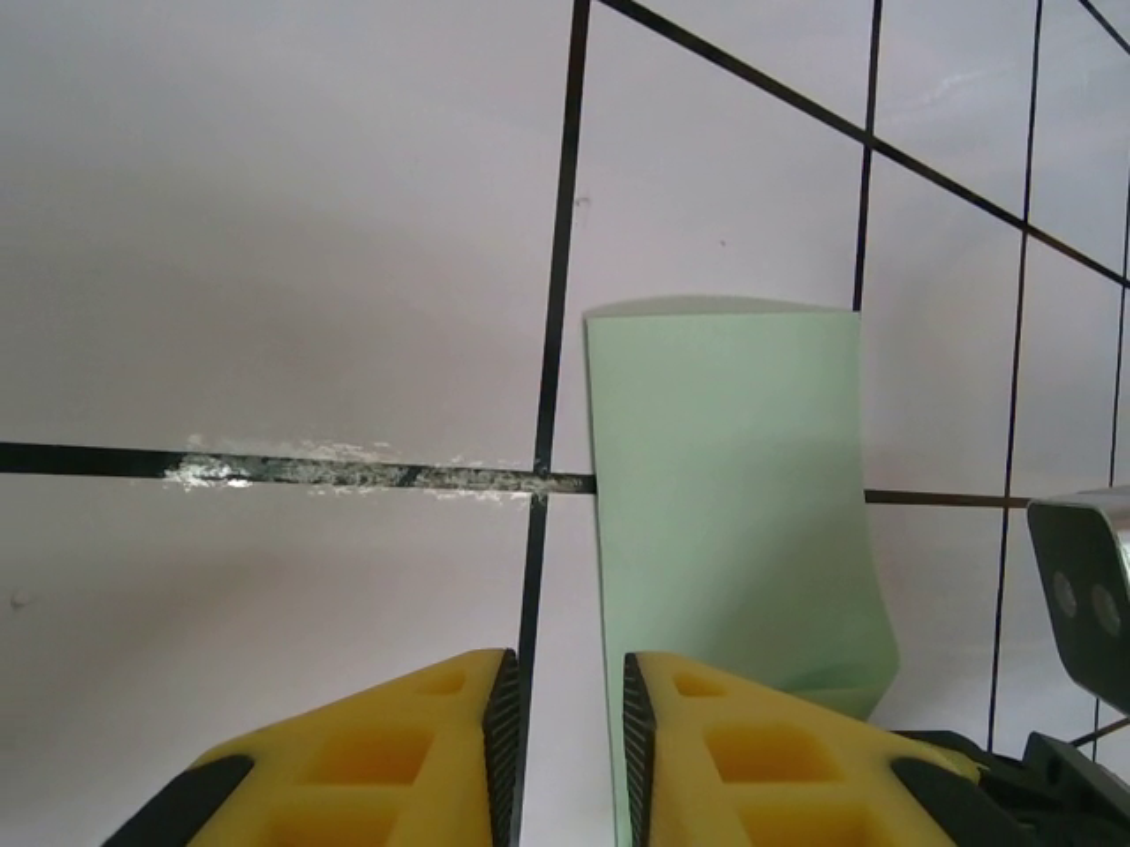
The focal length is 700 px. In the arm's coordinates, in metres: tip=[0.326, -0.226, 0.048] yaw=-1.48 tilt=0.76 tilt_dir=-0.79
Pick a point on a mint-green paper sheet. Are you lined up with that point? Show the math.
Mint-green paper sheet: at (735, 551)
Going straight down, the gripper lands at: (442, 617)
Gap right in the picture ≈ 0.077 m
Gap up in the picture ≈ 0.004 m
Picture right, in the arm's axes = (cos(yaw), sin(yaw)) = (cos(-1.48), sin(-1.48)) = (0.091, -0.996)
Picture up, in the arm's axes = (-sin(yaw), cos(yaw)) = (0.996, 0.091)
Move = gap right × picture right + gap up × picture up = 0.077 × (0.091, -0.996) + 0.004 × (0.996, 0.091) = (0.011, -0.076) m
New position = tip + move = (0.326, -0.226) + (0.011, -0.076) = (0.337, -0.302) m
Length of the move = √(0.011² + (-0.076)²) = 0.077 m
Lined up (within 0.02 m)? 0.077 ≥ 0.02, so no
